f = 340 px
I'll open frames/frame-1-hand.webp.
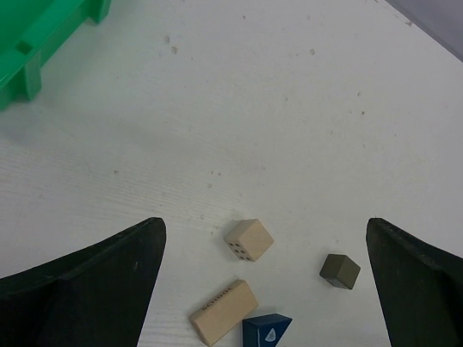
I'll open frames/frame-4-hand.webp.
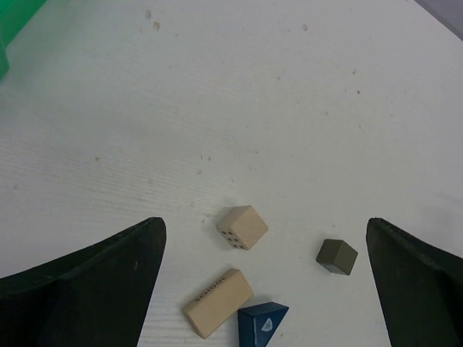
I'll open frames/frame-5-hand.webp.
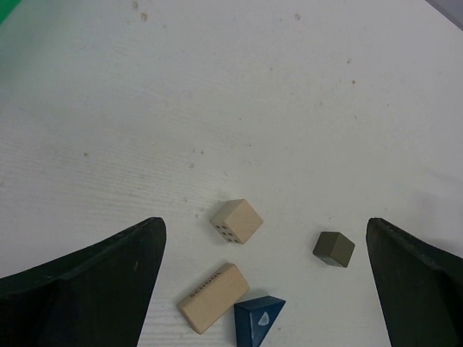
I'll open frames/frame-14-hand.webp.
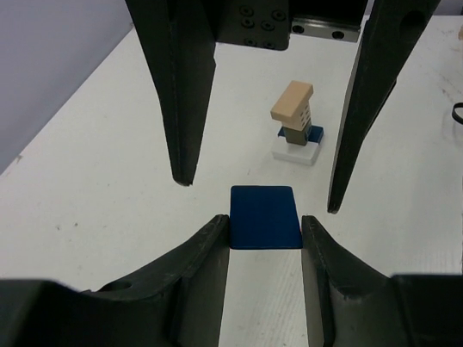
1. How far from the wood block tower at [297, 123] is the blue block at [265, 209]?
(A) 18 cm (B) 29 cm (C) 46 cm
B
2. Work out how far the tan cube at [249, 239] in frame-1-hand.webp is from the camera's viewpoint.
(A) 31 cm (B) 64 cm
A
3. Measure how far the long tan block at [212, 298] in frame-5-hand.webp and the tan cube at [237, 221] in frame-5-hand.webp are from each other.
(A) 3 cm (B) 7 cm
B
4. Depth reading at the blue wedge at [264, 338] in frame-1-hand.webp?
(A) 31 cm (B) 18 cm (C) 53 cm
A
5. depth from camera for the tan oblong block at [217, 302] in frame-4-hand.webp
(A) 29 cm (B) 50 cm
A
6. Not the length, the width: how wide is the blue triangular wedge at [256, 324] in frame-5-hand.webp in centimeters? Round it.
4 cm
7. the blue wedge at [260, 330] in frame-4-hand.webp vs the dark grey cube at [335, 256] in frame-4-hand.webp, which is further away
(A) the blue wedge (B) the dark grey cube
B
